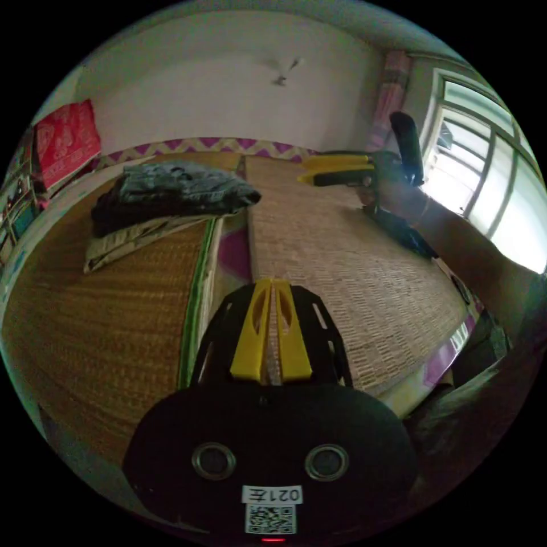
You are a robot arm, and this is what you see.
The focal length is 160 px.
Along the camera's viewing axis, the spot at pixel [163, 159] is 105 cm out.
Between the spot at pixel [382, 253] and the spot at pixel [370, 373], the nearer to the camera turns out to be the spot at pixel [370, 373].
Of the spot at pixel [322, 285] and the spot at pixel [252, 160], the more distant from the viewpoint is the spot at pixel [252, 160].
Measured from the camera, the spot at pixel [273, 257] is 41 cm away.
